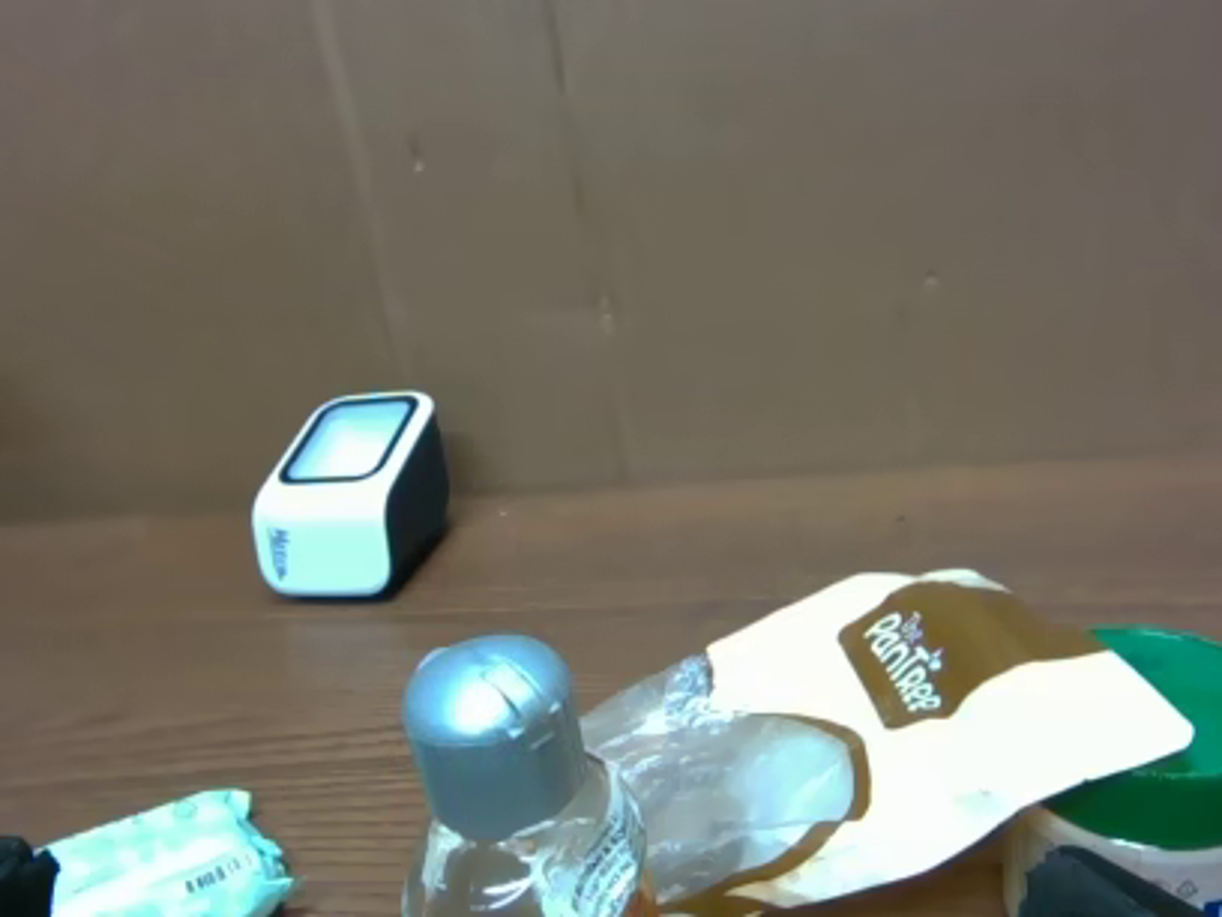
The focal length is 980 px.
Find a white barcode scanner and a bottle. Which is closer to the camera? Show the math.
White barcode scanner: at (351, 498), depth ≈ 54.9 cm
Bottle: at (525, 897), depth ≈ 17.6 cm
Comparison: 17.6 < 54.9
Answer: bottle
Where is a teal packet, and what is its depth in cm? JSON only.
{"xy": [172, 879], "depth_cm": 34.7}
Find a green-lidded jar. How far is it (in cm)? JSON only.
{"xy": [1178, 819], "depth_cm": 22.8}
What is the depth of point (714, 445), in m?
0.63
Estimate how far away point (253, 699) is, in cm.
49.3
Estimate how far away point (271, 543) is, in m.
0.57
